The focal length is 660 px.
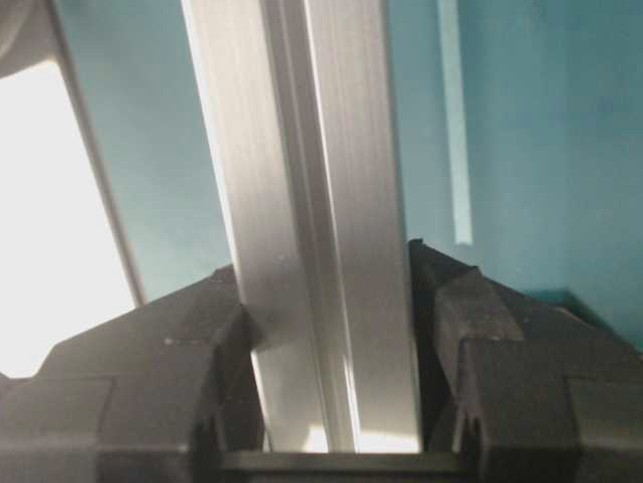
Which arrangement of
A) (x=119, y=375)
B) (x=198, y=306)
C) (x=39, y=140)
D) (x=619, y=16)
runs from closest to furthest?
(x=119, y=375), (x=198, y=306), (x=619, y=16), (x=39, y=140)

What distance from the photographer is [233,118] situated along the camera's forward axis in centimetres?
9.9

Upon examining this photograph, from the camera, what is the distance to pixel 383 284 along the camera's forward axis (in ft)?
0.354

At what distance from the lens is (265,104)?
98 mm

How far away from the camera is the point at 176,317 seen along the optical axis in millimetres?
98

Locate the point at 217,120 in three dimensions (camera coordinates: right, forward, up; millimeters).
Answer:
(-16, 100, 18)

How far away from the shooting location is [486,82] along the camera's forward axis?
459 mm

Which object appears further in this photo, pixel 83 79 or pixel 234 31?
pixel 83 79

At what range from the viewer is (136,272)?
0.561 meters

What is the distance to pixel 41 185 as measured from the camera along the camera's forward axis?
0.536 meters

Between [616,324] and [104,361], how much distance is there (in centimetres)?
51.2

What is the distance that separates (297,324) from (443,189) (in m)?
0.400

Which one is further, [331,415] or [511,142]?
[511,142]

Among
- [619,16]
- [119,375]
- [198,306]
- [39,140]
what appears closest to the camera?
[119,375]

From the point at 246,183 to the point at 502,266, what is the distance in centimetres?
44.0

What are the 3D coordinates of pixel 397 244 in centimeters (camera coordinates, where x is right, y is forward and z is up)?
(1.2, 10.5, 0.0)

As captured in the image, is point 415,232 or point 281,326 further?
point 415,232

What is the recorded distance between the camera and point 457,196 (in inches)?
19.51

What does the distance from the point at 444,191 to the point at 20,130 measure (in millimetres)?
335

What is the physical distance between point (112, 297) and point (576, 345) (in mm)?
533

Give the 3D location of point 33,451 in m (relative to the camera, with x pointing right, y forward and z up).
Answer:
(-0.030, 0.069, -0.022)

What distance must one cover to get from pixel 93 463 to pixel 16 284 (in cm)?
56.9

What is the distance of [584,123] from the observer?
0.461 m
